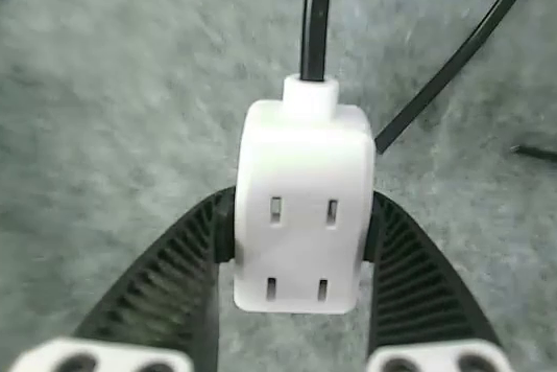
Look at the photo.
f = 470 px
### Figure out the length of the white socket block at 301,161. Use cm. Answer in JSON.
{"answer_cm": 5.9}

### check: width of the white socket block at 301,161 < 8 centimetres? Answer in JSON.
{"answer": true}

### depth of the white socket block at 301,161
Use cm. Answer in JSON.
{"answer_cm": 11.0}

